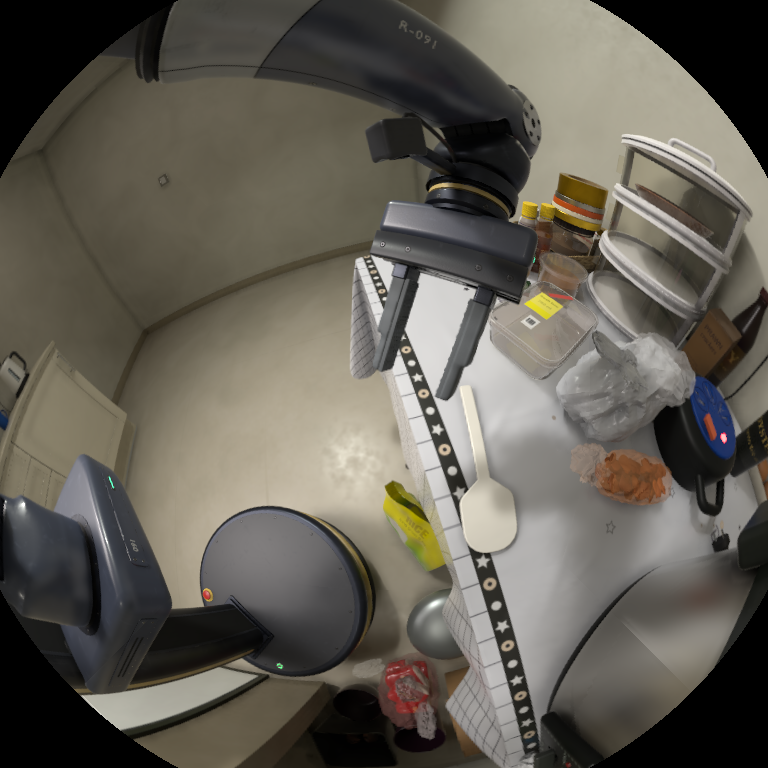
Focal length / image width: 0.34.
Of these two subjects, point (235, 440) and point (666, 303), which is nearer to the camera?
point (666, 303)

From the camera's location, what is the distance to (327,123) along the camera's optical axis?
114.6 centimetres

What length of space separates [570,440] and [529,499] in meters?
0.095

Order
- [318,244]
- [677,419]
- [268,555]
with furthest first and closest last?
1. [318,244]
2. [268,555]
3. [677,419]

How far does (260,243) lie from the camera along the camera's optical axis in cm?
177.4

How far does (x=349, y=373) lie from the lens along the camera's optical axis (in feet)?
4.250

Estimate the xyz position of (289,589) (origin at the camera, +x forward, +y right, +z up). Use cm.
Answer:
(54.8, -26.6, -57.9)

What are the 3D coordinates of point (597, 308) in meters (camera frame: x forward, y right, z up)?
(0.386, 0.425, 0.150)

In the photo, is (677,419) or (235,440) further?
(235,440)

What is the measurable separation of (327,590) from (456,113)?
34.31 inches

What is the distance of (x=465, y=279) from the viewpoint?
0.153 metres

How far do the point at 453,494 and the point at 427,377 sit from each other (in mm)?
154

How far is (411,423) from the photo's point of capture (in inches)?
12.02

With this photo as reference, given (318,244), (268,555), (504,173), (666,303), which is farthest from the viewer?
(318,244)

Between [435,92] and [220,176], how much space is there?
2157 mm

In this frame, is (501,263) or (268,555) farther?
(268,555)

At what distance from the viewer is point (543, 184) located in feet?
1.989

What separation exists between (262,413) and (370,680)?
128.7cm

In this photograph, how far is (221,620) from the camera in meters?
0.386

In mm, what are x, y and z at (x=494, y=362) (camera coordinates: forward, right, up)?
(342, 153, 30)

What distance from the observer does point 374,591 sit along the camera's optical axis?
0.651m

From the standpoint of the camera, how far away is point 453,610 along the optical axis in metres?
0.301

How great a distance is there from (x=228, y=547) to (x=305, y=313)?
141.9 centimetres
